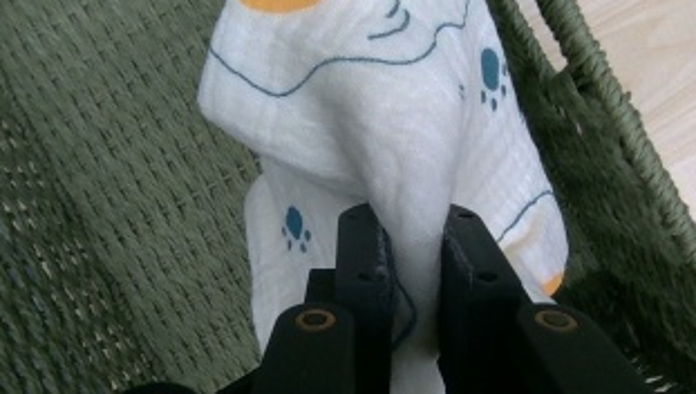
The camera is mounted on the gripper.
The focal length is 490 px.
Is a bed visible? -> No.
white printed cloth visible? -> Yes.
